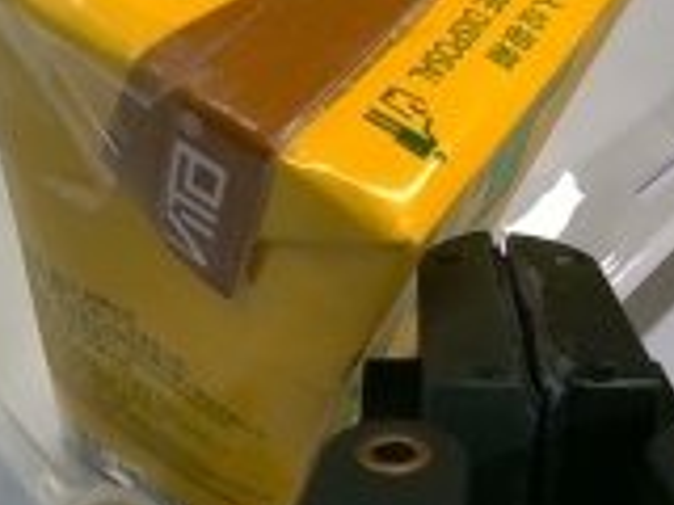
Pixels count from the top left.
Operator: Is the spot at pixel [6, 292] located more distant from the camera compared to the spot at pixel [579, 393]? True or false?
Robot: True
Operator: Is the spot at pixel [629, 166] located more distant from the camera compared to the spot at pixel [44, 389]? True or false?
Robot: True
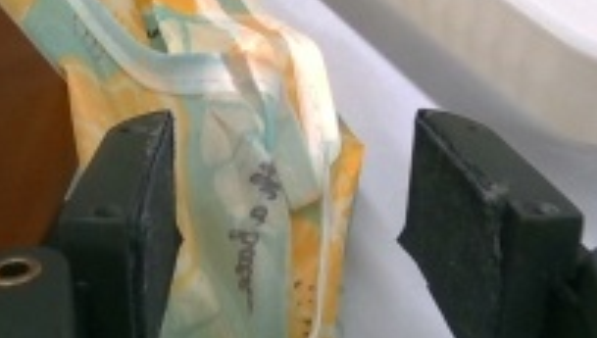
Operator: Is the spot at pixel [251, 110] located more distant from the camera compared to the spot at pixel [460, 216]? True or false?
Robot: True
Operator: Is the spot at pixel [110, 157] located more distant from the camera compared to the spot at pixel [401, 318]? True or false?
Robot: False
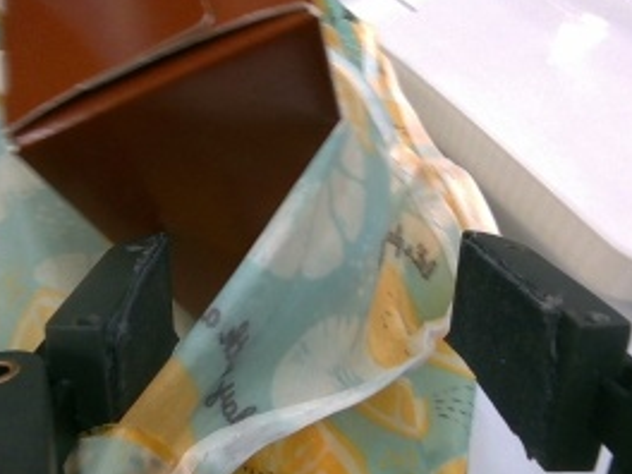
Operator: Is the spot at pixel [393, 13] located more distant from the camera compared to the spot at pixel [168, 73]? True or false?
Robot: True
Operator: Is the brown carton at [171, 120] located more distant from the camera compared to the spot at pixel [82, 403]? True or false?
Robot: True
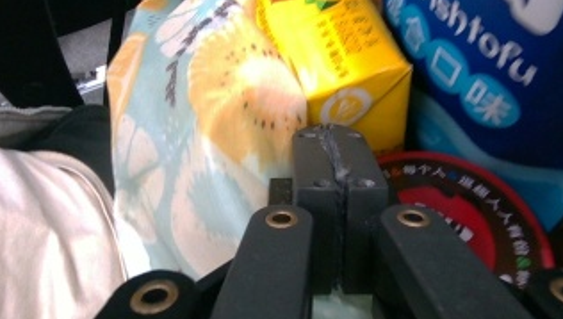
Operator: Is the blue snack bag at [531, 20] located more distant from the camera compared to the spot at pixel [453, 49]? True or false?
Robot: False
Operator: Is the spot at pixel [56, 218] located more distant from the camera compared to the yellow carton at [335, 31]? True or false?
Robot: True
